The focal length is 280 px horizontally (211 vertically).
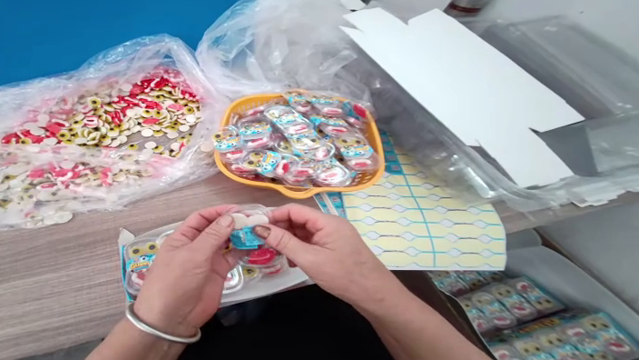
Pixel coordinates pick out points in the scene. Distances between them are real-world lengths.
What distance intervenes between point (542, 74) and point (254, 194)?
506mm

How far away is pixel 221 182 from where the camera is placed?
18.05 inches

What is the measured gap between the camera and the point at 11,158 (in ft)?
1.100

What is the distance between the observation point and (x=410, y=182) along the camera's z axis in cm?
55.3

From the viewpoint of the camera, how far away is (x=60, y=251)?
32.7cm

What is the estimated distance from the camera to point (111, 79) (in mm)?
390

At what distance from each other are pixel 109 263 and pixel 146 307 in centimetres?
21.7

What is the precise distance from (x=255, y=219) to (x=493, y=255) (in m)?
0.411

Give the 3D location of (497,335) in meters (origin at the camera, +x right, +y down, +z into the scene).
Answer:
(0.326, 0.403, 0.734)

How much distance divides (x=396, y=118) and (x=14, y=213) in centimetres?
65.7

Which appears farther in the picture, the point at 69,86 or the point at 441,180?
the point at 441,180

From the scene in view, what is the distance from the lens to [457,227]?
521 millimetres

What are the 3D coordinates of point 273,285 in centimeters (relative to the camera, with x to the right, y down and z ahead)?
(-5.6, 16.3, 34.6)

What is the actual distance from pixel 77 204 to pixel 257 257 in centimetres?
31.7

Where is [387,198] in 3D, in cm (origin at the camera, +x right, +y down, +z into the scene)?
(9.8, 3.8, 51.4)

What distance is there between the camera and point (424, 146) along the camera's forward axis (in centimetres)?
51.7

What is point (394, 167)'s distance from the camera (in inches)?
22.04

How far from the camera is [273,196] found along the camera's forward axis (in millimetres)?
463

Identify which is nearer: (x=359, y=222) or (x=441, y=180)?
(x=359, y=222)

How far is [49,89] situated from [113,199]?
252mm
